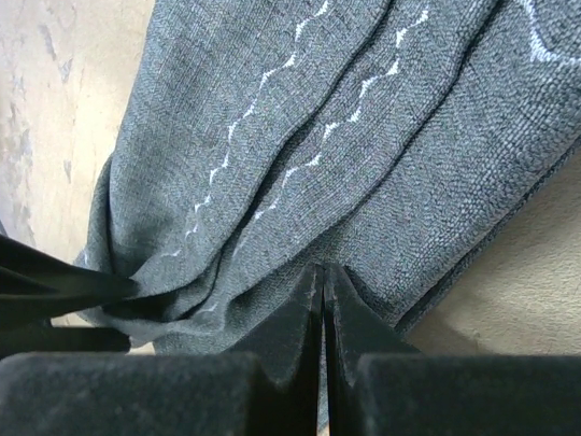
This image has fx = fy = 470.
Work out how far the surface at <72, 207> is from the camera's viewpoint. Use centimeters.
36.5 centimeters.
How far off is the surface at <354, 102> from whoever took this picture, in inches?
5.1 inches.
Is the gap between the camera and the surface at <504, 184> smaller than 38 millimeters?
No.
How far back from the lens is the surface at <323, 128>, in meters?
0.138 meters.
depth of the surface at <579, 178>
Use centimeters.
9.6 centimeters.
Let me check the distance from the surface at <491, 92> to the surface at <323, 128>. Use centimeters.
5.5 centimeters.
